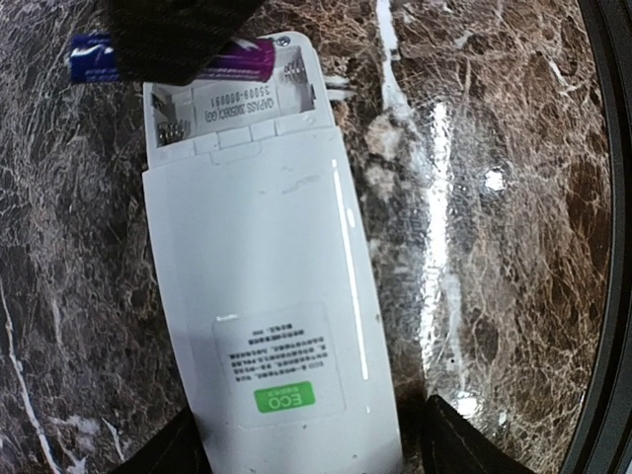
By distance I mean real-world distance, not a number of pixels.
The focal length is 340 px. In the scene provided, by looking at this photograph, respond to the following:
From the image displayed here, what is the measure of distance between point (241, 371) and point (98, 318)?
0.06m

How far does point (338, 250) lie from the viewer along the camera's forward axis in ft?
0.26

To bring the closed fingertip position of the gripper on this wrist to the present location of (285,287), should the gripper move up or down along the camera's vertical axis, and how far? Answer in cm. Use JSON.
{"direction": "up", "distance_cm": 4.2}

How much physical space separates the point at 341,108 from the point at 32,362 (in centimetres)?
15.1

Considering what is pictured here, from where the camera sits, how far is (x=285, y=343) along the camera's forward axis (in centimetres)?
7.8

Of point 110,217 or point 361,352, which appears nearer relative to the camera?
point 361,352

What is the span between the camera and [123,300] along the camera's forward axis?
9.8cm

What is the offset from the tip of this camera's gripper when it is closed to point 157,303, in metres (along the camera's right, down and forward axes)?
(-0.049, -0.034, 0.006)

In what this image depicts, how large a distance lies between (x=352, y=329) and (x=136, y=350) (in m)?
0.07

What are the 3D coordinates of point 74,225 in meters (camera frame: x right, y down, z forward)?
(-0.082, -0.004, 0.100)

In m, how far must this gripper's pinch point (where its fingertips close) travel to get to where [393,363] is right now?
0.03

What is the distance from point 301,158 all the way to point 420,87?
0.05m

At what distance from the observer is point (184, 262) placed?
80mm

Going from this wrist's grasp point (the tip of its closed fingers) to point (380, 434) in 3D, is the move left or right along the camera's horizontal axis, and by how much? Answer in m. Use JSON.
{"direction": "right", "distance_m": 0.017}

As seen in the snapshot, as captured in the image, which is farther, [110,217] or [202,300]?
[110,217]

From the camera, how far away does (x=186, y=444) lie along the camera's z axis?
0.254 feet

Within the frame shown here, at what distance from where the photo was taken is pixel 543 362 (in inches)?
3.69

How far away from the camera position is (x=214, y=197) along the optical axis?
3.17 inches

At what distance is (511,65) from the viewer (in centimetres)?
9.8

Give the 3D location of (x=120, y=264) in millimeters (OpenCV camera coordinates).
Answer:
(-61, 8, 99)

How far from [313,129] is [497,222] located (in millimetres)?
64

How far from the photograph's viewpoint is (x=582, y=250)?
3.73 inches

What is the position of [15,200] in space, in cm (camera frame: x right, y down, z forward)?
(-11.8, -1.5, 10.1)

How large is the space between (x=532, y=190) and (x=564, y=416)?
0.291 ft

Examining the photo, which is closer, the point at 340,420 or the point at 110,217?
the point at 340,420
